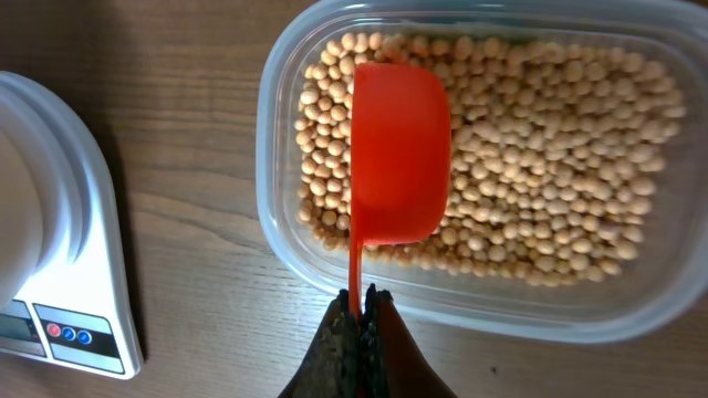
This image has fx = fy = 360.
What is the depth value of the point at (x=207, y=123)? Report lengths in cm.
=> 21.9 cm
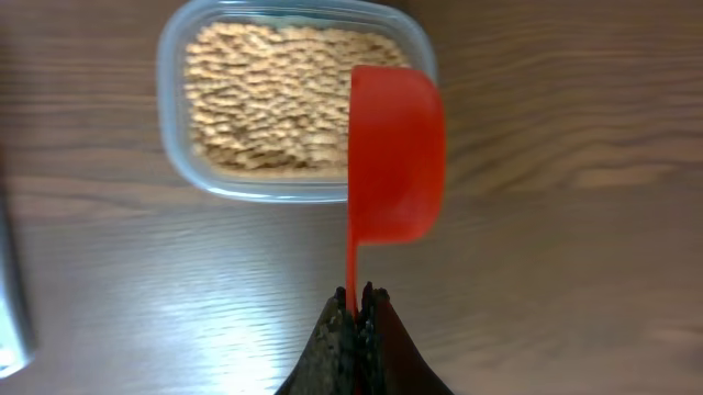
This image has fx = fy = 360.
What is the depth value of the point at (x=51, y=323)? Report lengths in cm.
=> 27.5 cm
